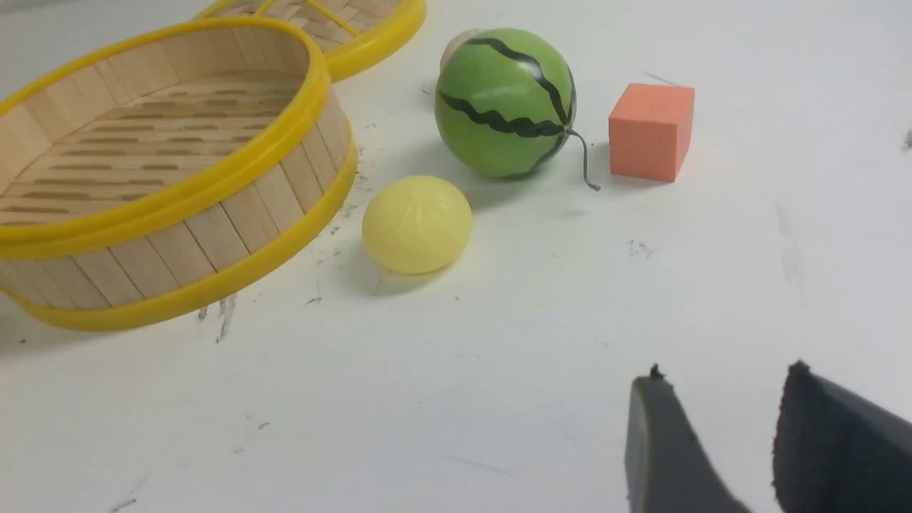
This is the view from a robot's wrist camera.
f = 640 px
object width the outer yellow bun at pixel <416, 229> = 5.4 cm
